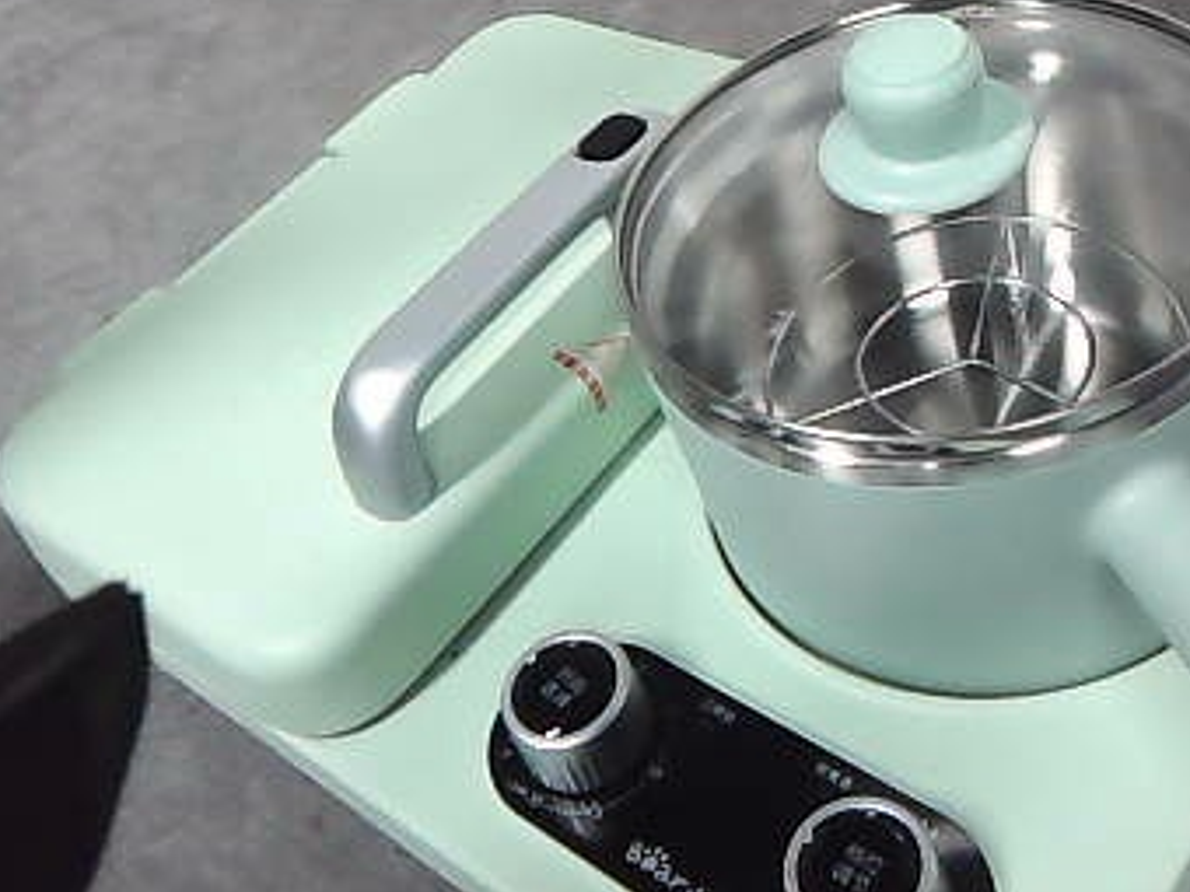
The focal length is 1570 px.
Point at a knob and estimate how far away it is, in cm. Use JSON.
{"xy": [575, 708], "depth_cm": 37.4}
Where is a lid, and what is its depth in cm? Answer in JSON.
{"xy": [943, 148], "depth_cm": 34.2}
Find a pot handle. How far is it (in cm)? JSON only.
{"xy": [390, 376], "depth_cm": 40.2}
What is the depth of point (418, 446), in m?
0.408
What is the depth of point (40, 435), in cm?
47.6
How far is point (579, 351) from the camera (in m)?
0.441
